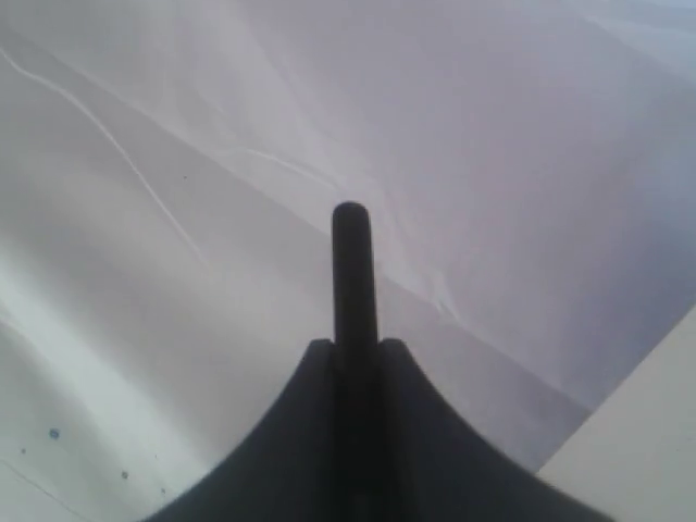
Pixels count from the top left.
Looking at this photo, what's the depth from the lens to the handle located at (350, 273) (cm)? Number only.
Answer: 12.1
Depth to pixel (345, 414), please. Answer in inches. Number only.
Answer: 4.1
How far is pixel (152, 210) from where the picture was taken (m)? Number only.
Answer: 0.461
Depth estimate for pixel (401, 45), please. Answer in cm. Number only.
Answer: 39.8
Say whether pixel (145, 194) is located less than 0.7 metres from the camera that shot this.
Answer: yep
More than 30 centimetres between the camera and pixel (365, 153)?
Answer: yep
